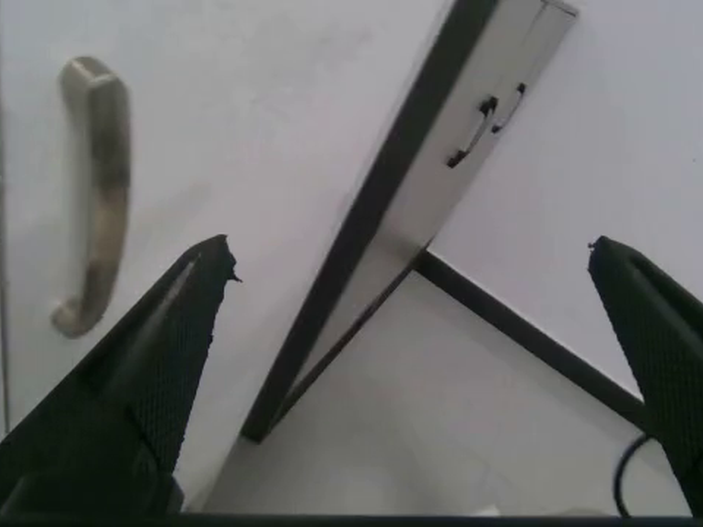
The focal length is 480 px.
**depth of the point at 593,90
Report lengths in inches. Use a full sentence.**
The distance from the camera to the point at 593,90 is 45.8 in.

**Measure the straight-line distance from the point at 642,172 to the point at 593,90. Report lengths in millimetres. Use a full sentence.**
The point at 593,90 lies at a distance from the point at 642,172 of about 244 mm.

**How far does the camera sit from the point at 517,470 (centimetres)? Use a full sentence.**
The depth of the point at 517,470 is 112.3 cm.

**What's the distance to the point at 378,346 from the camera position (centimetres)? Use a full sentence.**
From where the picture was taken, the point at 378,346 is about 120.7 cm away.

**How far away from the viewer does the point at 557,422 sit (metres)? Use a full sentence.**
From the viewpoint of this photo, the point at 557,422 is 1.300 m away.

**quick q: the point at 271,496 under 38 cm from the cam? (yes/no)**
No

